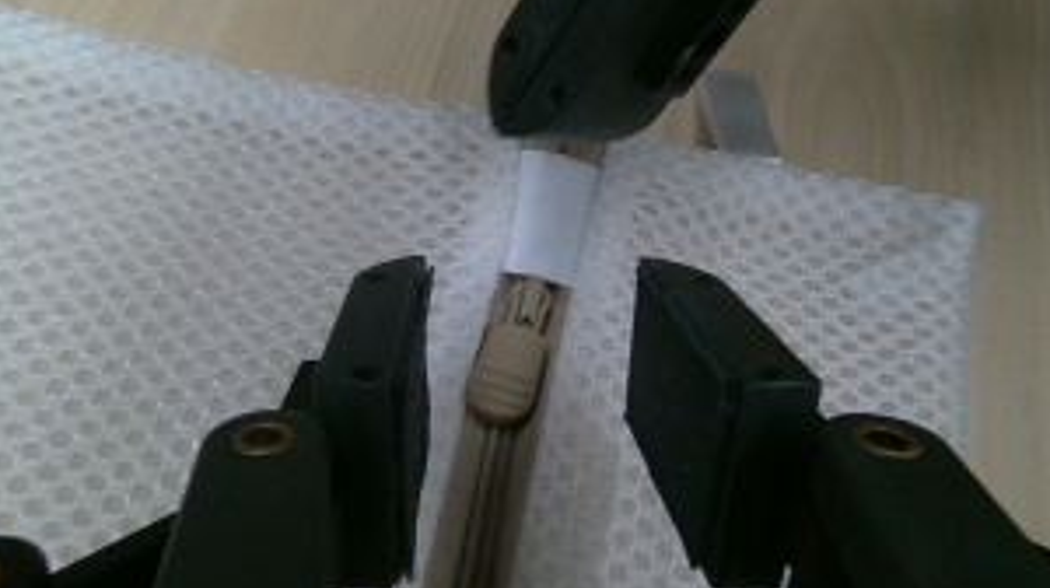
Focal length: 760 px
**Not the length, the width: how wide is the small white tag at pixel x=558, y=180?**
1.3 centimeters.

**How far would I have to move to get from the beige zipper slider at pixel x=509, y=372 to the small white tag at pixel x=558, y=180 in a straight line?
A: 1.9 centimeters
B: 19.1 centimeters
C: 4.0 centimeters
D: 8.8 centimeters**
C

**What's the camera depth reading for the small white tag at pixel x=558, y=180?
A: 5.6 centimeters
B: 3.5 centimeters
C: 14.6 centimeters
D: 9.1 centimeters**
C

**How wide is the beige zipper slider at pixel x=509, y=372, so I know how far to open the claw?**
1.0 centimeters.

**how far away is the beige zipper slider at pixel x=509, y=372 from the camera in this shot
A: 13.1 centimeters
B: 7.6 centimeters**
A

